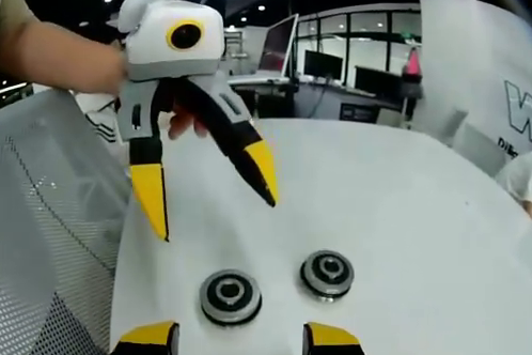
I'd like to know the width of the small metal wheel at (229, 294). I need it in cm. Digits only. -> 4.2
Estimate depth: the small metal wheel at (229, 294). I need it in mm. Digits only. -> 146
